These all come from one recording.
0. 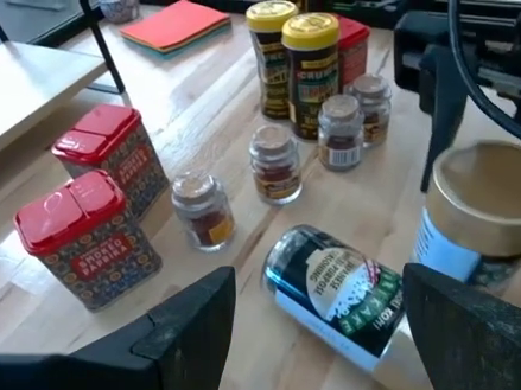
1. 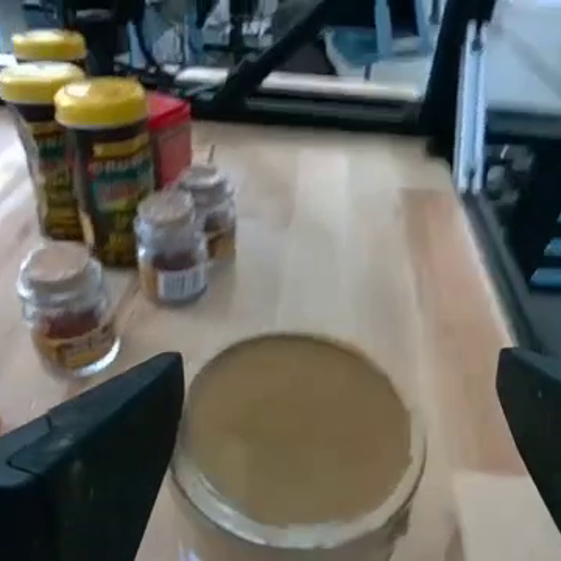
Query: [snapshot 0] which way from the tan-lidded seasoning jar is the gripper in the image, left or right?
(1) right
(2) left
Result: 2
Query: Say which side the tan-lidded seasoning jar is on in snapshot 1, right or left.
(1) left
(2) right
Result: 1
